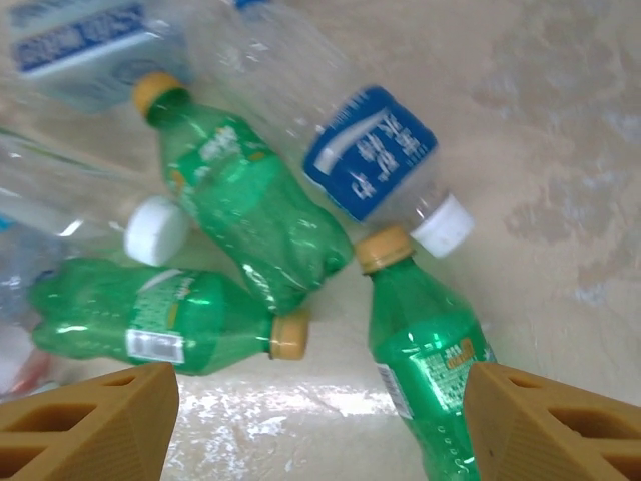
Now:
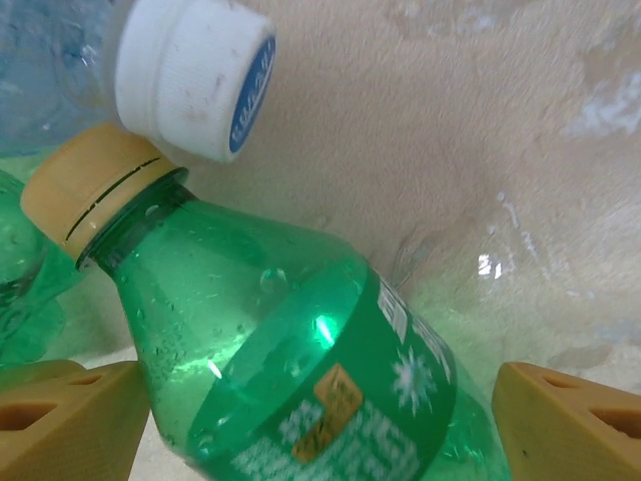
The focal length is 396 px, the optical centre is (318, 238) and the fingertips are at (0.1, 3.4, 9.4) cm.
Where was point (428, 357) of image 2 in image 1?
[493, 356]
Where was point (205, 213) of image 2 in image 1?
[419, 272]
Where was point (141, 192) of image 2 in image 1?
[401, 258]
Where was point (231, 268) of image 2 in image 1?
[428, 294]
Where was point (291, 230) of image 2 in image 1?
[452, 290]
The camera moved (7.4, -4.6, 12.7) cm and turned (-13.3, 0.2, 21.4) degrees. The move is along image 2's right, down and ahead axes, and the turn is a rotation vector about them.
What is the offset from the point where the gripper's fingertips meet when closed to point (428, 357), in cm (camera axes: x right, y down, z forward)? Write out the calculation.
Match in image 1: (493, 356)
Lens distortion: small
With the camera's turn undone = (493, 356) rotated by (13.3, -0.2, -21.4) degrees = (501, 194)
Shift in y = 194 - 357 = -163 px
Pixels from centre = 194 - 238 = -44 px
Depth = (focal length × move down - pixels from centre × move ahead) / shift = (396 × (-4.6) - (-44) × 12.7) / (-163) = (-1821.6 - (-558.8)) / (-163) = -1262.8 / (-163) = 7.7 cm
Right of the camera = (x - centre x) × depth / focal length = (428 - 318) × 7.7 / 396 = 2.1 cm
Down from the camera = (y - centre y) × depth / focal length = (357 - 238) × 7.7 / 396 = 2.3 cm
From the fingertips = (right, down, depth) - fingertips = (2.1, 2.3, 7.7) - (0.1, 3.4, 9.4) = (2.0, -1.1, -1.7) cm
Is that point where the fingertips would close? maybe
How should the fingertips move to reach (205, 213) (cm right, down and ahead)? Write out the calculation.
Match in image 1: (419, 272)
Lens distortion: small
With the camera's turn undone = (419, 272) rotated by (13.3, -0.2, -21.4) degrees = (408, 142)
Shift in x = 408 - 205 = 203 px
Pixels from centre = 408 - 318 = 90 px
Depth = (focal length × move right - pixels from centre × move ahead) / shift = (396 × 7.4 - 90 × 12.7) / 203 = (2930.4 - 1143) / 203 = 1787.4 / 203 = 8.8 cm
Right of the camera = (x - centre x) × depth / focal length = (205 - 318) × 8.8 / 396 = -2.5 cm
Down from the camera = (y - centre y) × depth / focal length = (213 - 238) × 8.8 / 396 = -0.6 cm
From the fingertips = (right, down, depth) - fingertips = (-2.5, -0.6, 8.8) - (0.1, 3.4, 9.4) = (-2.6, -4.0, -0.6) cm
Is that point where the fingertips would close? no
